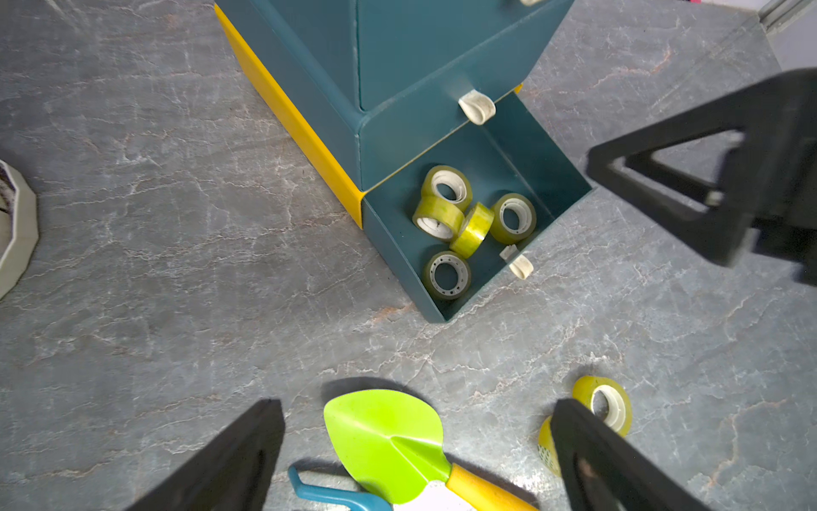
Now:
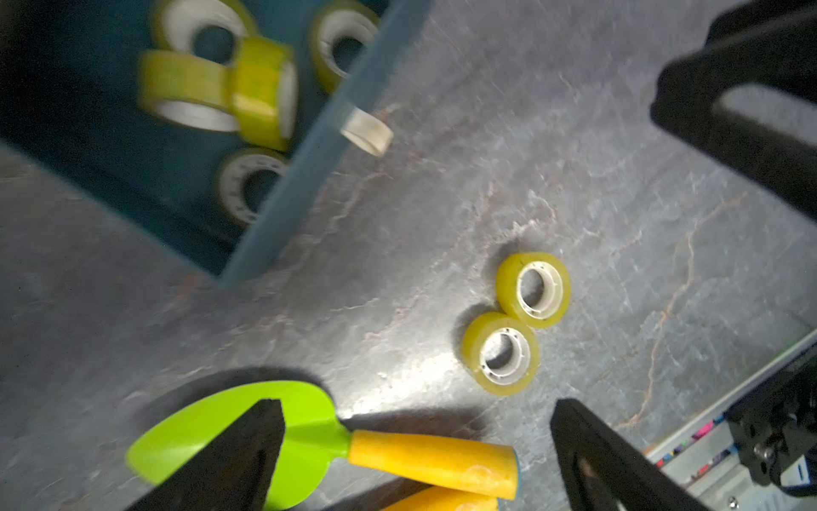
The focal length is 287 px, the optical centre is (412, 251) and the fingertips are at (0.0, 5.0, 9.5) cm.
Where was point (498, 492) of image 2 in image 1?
out of view
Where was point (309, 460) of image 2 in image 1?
[417, 472]
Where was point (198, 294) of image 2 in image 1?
[386, 321]
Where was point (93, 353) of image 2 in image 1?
[319, 334]
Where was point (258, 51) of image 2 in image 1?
[482, 211]
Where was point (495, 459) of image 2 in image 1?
out of view
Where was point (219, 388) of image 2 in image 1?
[379, 388]
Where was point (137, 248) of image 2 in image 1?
[364, 282]
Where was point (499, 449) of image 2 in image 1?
out of view
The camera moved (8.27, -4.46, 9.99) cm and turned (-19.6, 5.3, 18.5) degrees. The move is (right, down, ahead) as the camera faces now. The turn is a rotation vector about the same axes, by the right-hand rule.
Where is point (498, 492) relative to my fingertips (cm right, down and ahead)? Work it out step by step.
Match in image 1: out of view, so can't triangulate
Depth by eye ≈ 16.5 cm
Right of the camera ≈ 5.0 cm
Down from the camera ≈ 13.0 cm
Offset = (right, down, depth) - fingertips = (5.0, 13.0, 16.5) - (0.0, 5.0, 9.5) = (5.0, 8.0, 7.0) cm
Between the fingers? no
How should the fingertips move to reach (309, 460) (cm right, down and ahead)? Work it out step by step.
Match in image 1: (417, 472)
Lens distortion: small
Corrected for the turn = (417, 472) rotated by (19.6, -5.3, -18.5) degrees = (436, 338)
Disparity in x = 436 - 309 = 127 px
Pixels from centre = 436 - 412 = 24 px
Depth = (focal length × move right - pixels from centre × move ahead) / disparity = (287 × 8.27 - 24 × 9.99) / 127 = (2373.49 - 239.76) / 127 = 2133.73 / 127 = 16.8 cm
Right of the camera ≈ -6.1 cm
Down from the camera ≈ 11.5 cm
Offset = (right, down, depth) - fingertips = (-6.1, 11.5, 16.8) - (0.0, 5.0, 9.5) = (-6.1, 6.5, 7.3) cm
Between the fingers? no
